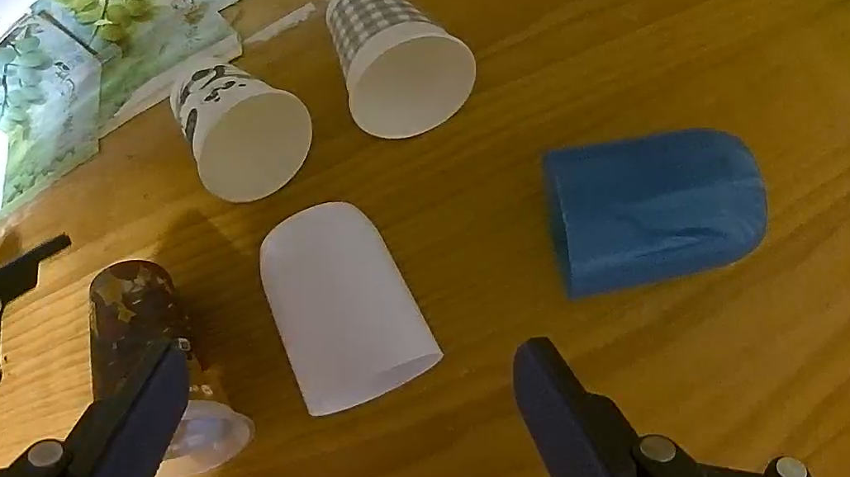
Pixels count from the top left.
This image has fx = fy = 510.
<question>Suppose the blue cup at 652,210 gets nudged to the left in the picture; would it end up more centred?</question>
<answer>yes</answer>
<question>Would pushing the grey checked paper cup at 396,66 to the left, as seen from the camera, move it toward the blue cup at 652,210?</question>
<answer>no</answer>
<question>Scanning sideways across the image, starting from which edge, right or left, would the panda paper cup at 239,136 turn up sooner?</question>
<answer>left</answer>
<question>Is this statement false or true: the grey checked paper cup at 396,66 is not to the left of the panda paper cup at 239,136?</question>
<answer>true</answer>
